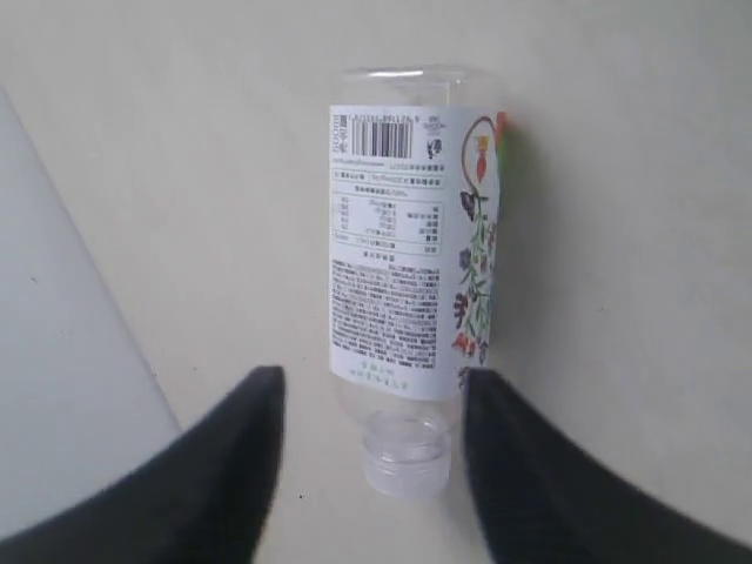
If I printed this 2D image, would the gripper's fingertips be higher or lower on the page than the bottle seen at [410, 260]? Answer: lower
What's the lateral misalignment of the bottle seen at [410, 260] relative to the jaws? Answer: 0.012 meters right
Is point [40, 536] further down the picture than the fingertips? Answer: yes
